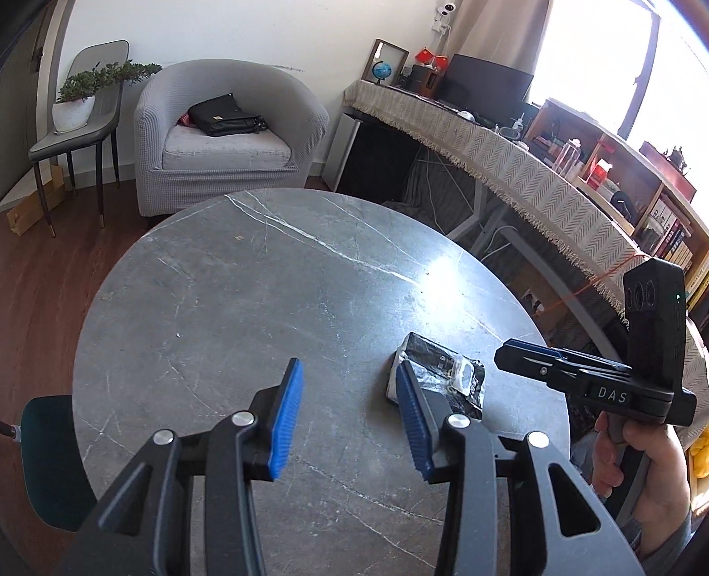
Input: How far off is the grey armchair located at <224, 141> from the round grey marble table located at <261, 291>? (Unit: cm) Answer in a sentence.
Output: The straight-line distance between the round grey marble table located at <261, 291> and the grey armchair located at <224, 141> is 89.9 centimeters.
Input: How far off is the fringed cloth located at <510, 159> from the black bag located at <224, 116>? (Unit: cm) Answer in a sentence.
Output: The straight-line distance between the black bag located at <224, 116> and the fringed cloth located at <510, 159> is 107.2 centimeters.
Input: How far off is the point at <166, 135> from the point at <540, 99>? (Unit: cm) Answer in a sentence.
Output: The straight-line distance between the point at <540, 99> and the point at <166, 135> is 162.8 centimeters.
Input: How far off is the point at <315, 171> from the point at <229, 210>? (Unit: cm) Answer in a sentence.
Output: The straight-line distance between the point at <229, 210> and the point at <315, 171> is 152.6 centimeters.
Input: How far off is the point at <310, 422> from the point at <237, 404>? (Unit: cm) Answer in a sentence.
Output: The straight-line distance between the point at <237, 404> and the point at <310, 422> is 4.6 centimeters.
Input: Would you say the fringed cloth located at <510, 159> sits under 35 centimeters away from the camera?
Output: no
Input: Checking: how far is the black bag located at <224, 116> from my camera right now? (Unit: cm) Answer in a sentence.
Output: The range from the camera to the black bag located at <224, 116> is 88.4 centimeters.
